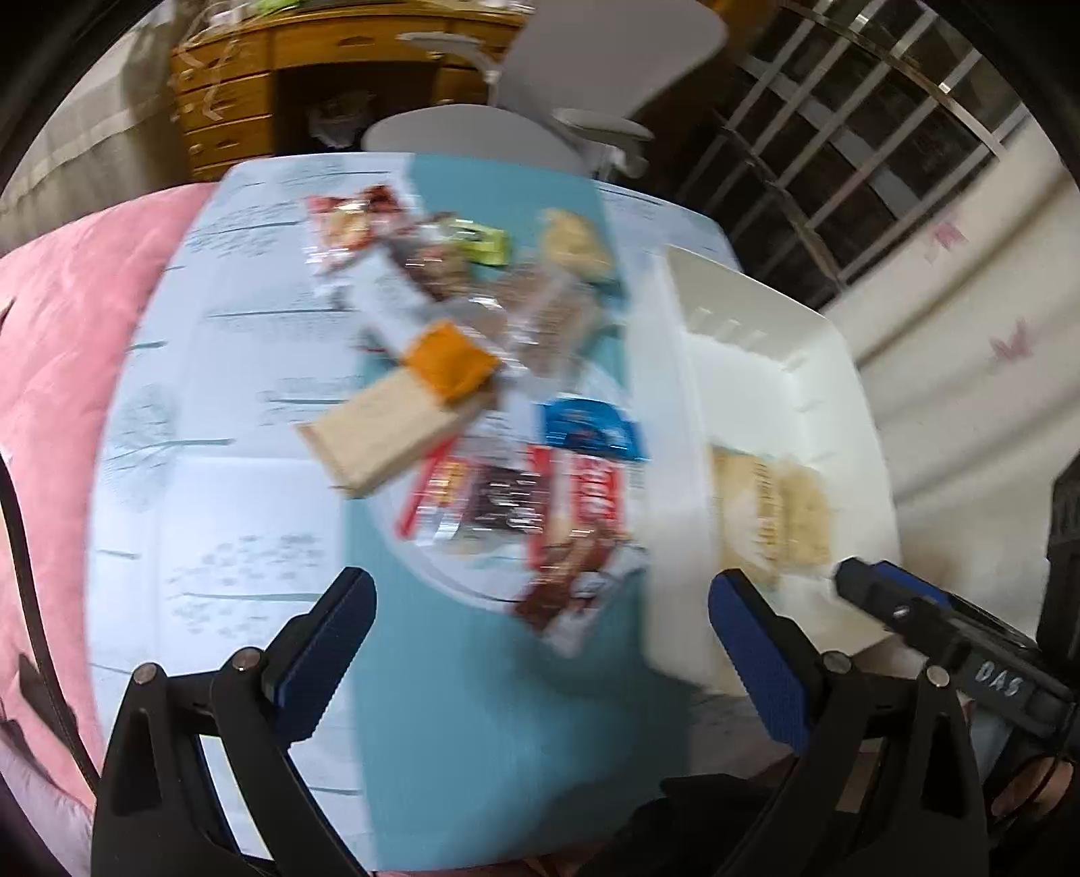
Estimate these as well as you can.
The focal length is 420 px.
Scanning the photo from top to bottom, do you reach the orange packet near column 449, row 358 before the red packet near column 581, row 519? Yes.
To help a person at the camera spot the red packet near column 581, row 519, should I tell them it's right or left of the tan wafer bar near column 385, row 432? Right.
